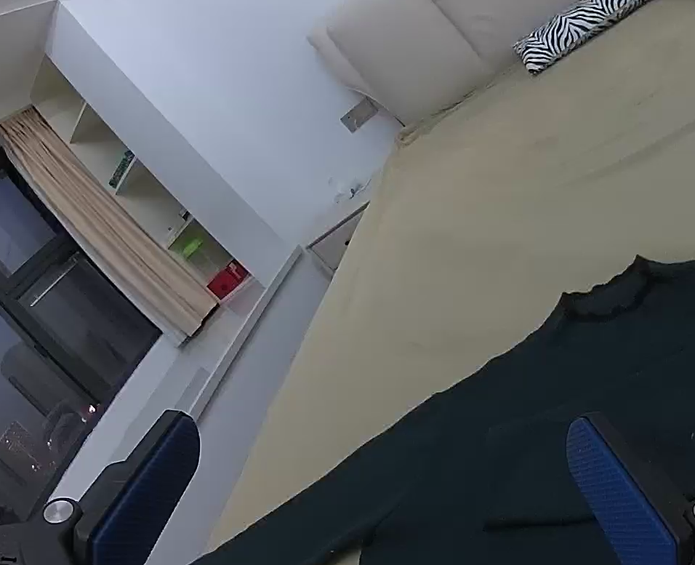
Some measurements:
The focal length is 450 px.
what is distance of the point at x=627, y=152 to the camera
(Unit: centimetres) Approximately 65.0 centimetres.
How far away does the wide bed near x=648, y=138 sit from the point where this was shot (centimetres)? Approximately 62.8 centimetres.
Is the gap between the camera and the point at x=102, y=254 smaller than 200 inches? Yes.
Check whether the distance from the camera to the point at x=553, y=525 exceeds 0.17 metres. Yes.
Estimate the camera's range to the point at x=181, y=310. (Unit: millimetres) Approximately 2692 millimetres.
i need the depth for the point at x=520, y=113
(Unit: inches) Approximately 48.7 inches.
